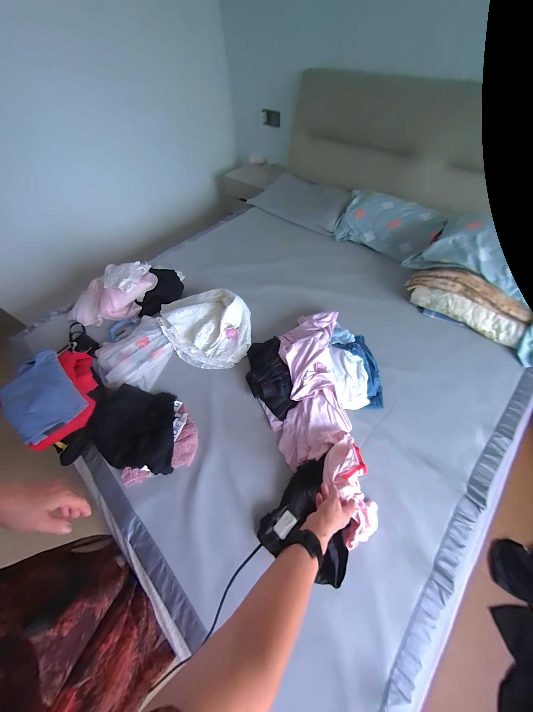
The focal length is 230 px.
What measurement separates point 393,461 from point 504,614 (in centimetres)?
91.9

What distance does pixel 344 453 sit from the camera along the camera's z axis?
635mm

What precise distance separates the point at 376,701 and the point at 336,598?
0.164 metres

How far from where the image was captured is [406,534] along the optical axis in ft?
2.021

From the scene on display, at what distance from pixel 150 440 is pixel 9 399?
460 millimetres

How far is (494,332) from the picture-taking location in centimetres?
92.6

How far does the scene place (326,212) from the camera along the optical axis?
55.53 inches

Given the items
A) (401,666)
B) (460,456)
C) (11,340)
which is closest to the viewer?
(401,666)

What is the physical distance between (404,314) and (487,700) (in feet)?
4.671

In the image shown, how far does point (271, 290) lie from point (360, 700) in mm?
1257

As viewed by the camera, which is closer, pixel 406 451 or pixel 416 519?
pixel 416 519

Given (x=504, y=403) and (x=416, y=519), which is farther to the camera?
(x=504, y=403)

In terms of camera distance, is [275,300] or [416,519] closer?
[416,519]

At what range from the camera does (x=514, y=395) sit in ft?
2.690

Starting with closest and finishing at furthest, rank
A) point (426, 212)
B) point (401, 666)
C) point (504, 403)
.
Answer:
point (401, 666)
point (504, 403)
point (426, 212)

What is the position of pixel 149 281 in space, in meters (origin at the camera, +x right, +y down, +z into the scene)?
(-0.541, -0.341, 1.065)

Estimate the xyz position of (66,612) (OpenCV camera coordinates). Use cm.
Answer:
(-31.2, 39.9, 35.9)

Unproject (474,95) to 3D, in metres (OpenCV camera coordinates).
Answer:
(1.136, -1.418, 1.260)

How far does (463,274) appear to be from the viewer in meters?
0.926

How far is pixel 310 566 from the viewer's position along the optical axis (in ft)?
1.189

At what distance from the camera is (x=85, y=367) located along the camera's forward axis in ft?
2.947

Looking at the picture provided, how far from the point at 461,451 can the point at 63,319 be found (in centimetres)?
170.2

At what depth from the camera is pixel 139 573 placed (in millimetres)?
617
